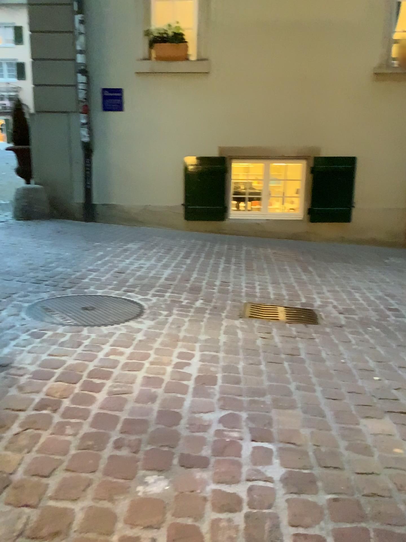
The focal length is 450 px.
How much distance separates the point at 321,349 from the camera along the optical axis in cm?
238

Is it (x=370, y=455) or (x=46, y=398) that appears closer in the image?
(x=370, y=455)

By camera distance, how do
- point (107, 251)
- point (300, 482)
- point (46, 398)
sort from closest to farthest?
point (300, 482) → point (46, 398) → point (107, 251)

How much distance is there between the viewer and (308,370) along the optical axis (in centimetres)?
209

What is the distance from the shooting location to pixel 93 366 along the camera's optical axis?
1.97m

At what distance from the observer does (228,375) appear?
1981 mm

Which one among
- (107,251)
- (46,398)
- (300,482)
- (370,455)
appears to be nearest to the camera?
(300,482)

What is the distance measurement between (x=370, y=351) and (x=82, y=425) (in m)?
1.54

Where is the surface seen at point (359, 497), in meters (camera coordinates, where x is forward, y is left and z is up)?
(1.26, -0.44, -0.65)

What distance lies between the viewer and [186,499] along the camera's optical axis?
4.06 ft

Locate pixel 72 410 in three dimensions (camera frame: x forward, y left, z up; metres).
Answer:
(1.63, 0.47, -0.53)

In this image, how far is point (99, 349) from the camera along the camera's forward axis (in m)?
2.15

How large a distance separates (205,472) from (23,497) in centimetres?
51

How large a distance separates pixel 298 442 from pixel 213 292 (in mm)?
1913

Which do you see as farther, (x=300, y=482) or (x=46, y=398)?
(x=46, y=398)

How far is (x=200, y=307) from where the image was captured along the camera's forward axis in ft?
9.75

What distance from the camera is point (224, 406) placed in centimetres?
171

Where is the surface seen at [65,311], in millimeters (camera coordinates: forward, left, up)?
(2686, 820, -277)

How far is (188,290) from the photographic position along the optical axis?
336cm

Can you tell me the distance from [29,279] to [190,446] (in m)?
2.32

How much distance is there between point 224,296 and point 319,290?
85 centimetres

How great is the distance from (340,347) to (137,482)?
1469 millimetres
